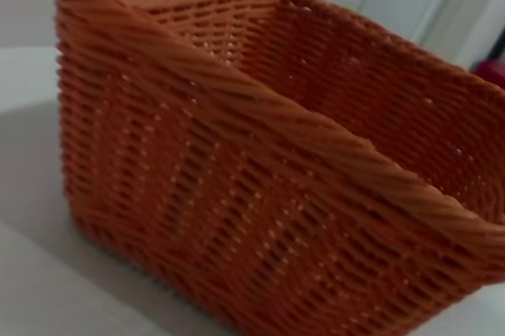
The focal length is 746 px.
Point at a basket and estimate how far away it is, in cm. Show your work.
Location: (309, 184)
Opposite edges: (60, 52), (502, 281)
Span in pixels = √((502 − 60)² + (281 − 52)²) = 498 px
Real span ≈ 17.6 cm
Distance = focal length × real span ÷ span in pixels = 746 × 17.6 ÷ 498 = 26.4 cm
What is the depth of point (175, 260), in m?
0.297
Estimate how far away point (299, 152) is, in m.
0.241
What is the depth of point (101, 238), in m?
0.314
